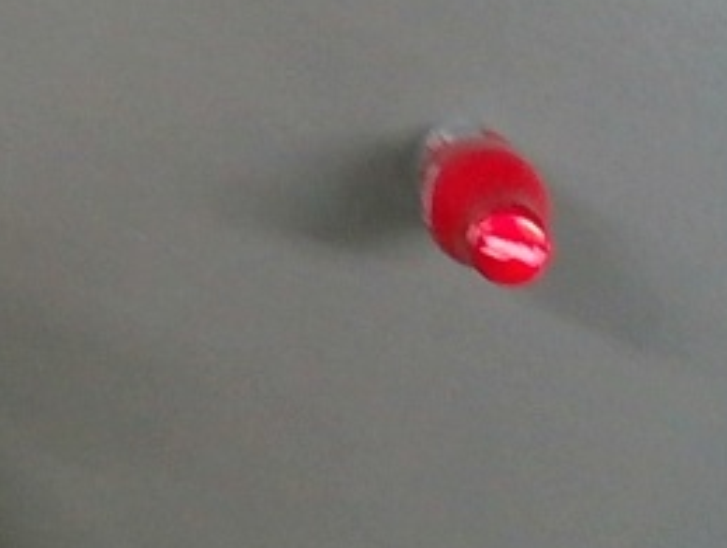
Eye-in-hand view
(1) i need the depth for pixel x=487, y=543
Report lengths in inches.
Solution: 24.8
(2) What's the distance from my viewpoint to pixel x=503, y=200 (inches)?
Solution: 16.2
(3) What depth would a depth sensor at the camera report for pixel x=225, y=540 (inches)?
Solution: 24.7
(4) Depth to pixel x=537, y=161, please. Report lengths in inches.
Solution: 22.7
